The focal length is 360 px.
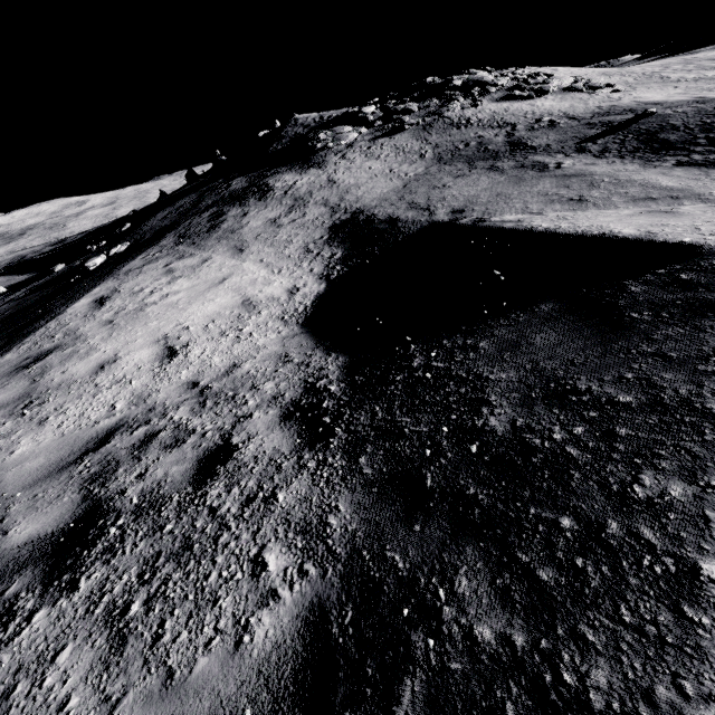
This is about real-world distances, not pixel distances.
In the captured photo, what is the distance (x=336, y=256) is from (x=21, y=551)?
28.6ft

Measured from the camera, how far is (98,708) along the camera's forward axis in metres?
1.76

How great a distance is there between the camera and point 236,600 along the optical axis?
2.14 meters

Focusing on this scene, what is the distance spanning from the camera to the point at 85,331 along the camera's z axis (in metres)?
7.78

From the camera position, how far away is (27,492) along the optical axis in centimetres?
365

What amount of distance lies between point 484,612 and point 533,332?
286 centimetres

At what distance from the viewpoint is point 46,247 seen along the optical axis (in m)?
58.0

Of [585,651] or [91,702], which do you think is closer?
[585,651]

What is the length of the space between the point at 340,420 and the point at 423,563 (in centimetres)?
187

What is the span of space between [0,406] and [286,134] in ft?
94.6

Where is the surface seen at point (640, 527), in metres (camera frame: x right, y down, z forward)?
(1.38, 0.83, 1.75)

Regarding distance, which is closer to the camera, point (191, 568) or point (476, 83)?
point (191, 568)

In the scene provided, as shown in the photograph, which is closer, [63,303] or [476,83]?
[63,303]

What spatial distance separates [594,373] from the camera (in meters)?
2.85

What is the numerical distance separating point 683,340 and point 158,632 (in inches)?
162

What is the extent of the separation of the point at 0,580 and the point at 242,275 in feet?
25.8

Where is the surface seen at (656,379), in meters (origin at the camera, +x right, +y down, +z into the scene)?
(2.12, 0.15, 2.54)

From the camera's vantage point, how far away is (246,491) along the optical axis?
3.02 metres

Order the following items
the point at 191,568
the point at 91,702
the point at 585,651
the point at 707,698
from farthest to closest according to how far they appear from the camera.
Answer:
the point at 191,568
the point at 91,702
the point at 585,651
the point at 707,698

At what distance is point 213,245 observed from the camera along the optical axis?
1220 centimetres

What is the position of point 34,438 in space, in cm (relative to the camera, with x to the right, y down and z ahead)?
(-424, 106, 468)

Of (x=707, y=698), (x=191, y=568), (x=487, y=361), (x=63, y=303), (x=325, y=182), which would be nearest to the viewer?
(x=707, y=698)

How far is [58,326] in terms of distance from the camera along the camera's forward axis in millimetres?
8164
